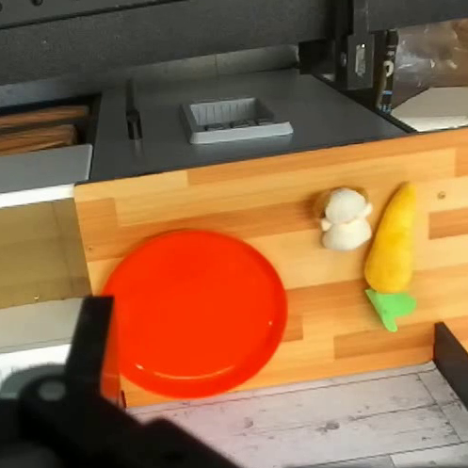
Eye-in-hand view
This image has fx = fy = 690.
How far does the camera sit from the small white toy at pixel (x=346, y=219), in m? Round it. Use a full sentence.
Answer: Along the camera's viewing axis, the small white toy at pixel (x=346, y=219) is 0.63 m out.
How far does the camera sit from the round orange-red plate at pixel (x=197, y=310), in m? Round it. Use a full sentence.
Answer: Along the camera's viewing axis, the round orange-red plate at pixel (x=197, y=310) is 0.69 m out.
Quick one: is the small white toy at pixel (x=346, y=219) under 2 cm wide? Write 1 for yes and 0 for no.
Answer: 0
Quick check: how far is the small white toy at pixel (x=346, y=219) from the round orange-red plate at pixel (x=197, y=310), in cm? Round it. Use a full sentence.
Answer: The distance of the small white toy at pixel (x=346, y=219) from the round orange-red plate at pixel (x=197, y=310) is about 17 cm.
